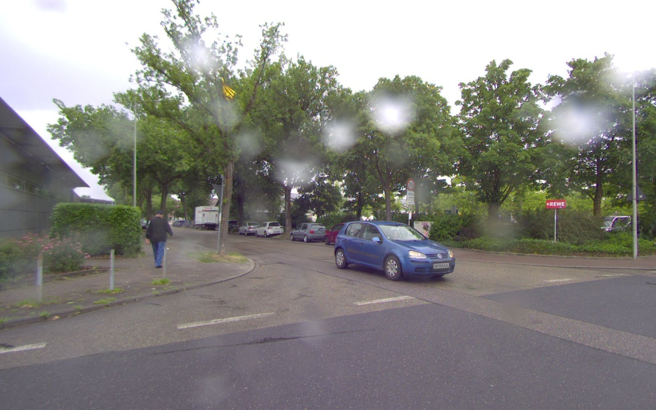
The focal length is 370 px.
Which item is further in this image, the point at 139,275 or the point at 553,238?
the point at 553,238

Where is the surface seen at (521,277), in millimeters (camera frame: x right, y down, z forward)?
(5012, 1804, 9459)

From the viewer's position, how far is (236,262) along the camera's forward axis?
12.5 meters

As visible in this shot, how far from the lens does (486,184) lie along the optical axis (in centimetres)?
1981

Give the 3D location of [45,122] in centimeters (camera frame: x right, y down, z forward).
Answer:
(-1970, -551, 2614)

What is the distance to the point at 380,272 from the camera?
10082 mm

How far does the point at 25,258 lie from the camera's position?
857 cm

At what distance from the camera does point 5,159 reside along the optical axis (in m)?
18.2

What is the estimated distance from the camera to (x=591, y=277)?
991cm

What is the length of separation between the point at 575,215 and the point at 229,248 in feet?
53.6

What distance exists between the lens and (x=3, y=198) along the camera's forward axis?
17935 mm

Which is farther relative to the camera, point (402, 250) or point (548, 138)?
point (548, 138)

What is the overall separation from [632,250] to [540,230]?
12.8 ft

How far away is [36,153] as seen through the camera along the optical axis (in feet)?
71.2

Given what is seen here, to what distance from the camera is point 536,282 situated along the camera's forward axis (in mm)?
8892

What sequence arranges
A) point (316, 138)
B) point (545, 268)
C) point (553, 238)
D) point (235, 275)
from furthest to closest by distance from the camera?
point (316, 138), point (553, 238), point (545, 268), point (235, 275)

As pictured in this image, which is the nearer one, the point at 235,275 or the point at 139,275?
the point at 139,275

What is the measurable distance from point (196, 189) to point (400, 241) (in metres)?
72.2

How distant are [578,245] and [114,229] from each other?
19.3m

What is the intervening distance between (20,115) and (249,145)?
46.1 ft

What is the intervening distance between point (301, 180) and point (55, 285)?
103ft

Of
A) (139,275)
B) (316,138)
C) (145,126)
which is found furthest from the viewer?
(316,138)

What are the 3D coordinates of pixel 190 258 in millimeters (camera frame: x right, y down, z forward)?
(-4822, 1816, 13015)
